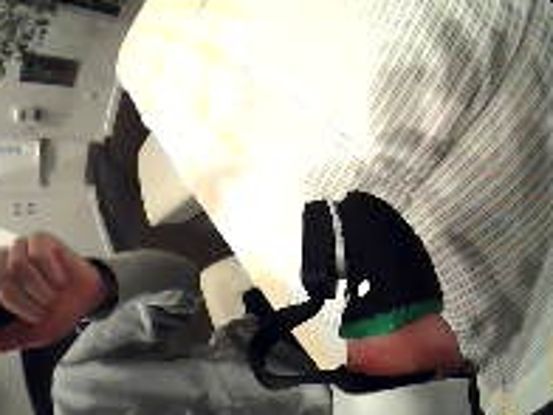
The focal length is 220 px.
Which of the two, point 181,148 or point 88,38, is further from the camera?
point 88,38

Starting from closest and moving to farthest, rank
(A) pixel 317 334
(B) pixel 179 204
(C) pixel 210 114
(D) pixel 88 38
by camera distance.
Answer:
(A) pixel 317 334 < (C) pixel 210 114 < (B) pixel 179 204 < (D) pixel 88 38

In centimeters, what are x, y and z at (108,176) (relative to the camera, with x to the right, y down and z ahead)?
(-189.5, -36.3, 203.9)

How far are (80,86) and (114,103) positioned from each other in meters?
0.484

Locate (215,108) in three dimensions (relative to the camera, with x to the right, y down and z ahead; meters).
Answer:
(-0.067, -0.113, 0.229)

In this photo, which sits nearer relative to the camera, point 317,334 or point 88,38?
point 317,334

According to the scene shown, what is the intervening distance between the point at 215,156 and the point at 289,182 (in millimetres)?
101

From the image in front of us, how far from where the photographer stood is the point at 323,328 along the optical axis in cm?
16.7

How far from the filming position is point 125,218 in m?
1.867

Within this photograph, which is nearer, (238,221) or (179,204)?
(238,221)

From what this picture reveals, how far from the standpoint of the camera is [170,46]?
289 millimetres

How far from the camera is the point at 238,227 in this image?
21.7cm

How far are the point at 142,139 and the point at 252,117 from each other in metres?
2.063

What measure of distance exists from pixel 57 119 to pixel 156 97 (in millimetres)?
2920

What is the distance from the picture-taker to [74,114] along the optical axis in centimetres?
184.4

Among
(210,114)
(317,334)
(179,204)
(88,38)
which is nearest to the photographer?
(317,334)

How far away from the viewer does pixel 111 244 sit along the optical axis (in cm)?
229.3

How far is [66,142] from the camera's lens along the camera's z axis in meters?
2.038

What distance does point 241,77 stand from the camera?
20.4 cm

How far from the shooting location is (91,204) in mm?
2508

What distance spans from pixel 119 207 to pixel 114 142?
957mm

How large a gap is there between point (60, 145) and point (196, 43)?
10.884ft

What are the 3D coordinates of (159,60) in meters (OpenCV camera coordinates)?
(-0.203, -0.268, 0.311)
